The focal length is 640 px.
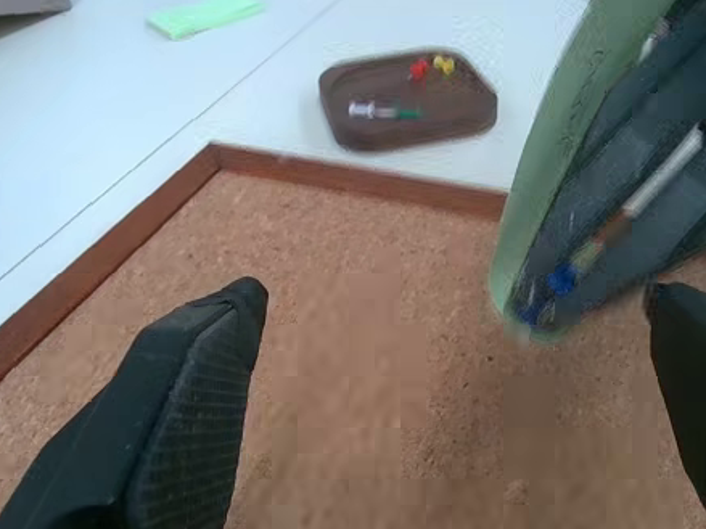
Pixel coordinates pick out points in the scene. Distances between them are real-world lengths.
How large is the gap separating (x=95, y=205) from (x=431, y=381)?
0.199 metres

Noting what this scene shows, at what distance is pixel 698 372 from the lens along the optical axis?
3.22 inches

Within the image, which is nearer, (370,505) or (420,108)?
(370,505)

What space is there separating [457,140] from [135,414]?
0.274m

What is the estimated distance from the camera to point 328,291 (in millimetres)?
225

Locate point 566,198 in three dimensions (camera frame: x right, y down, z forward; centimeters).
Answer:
(3.5, -1.1, 10.1)

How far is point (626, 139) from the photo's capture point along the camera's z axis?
0.103m

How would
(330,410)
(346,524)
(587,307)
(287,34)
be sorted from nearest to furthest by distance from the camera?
(587,307) < (346,524) < (330,410) < (287,34)

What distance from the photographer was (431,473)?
167 mm

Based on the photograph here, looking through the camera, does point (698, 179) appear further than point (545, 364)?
No

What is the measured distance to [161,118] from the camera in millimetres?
372

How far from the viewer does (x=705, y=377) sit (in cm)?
8.0

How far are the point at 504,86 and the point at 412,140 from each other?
8.3cm

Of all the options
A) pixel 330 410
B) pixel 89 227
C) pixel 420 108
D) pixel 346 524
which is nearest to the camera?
pixel 346 524

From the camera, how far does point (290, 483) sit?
0.170 metres

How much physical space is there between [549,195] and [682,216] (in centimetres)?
2.2

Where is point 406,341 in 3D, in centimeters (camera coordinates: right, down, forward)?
(1.7, 2.5, 20.3)

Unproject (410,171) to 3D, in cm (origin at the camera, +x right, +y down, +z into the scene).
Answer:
(2.8, -4.4, 30.0)

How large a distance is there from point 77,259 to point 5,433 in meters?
0.077

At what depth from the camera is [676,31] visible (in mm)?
111

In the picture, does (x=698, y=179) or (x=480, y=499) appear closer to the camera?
(x=698, y=179)

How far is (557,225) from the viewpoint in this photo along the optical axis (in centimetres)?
9.9

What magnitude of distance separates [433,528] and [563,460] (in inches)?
1.55
